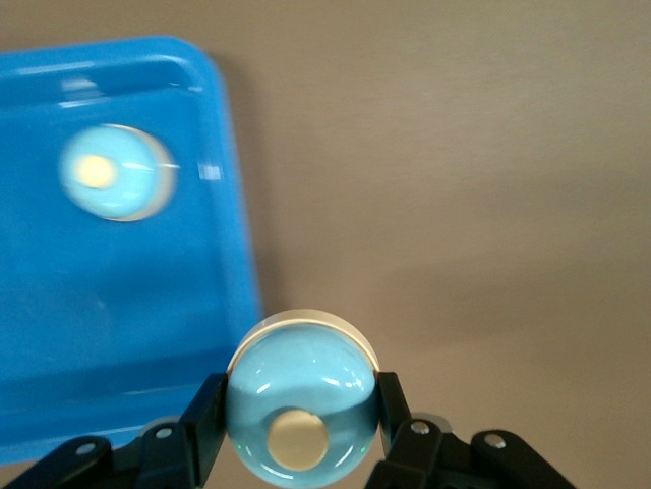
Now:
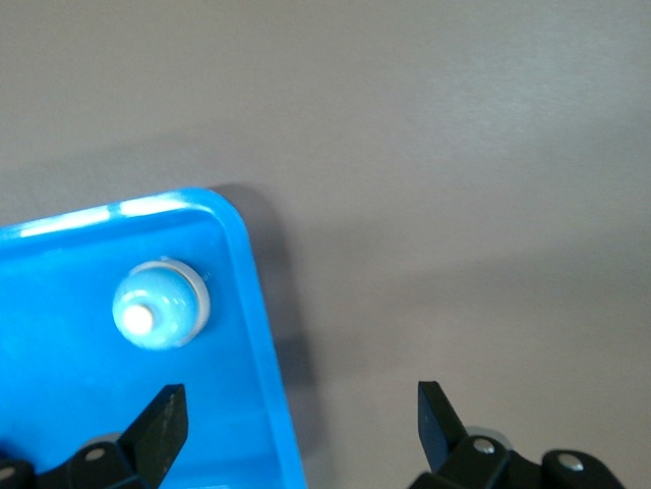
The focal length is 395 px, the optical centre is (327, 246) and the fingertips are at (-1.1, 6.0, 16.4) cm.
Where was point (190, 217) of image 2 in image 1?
[163, 74]
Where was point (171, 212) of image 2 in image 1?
[144, 64]
